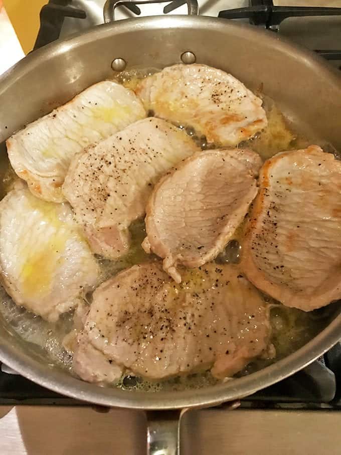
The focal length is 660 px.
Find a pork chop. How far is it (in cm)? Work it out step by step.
Location: (178, 321)
Edge pixels: (87, 320), (269, 323)
Apparent size = sqrt((269 - 87)**2 + (323 - 320)**2) = 182 px
Real size ~ 12.8 cm
Depth = focal length * real size / apparent size = 660 * 12.8 / 182 = 46.4 cm
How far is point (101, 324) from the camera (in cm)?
46.4
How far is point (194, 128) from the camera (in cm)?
56.0
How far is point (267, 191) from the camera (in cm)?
50.0
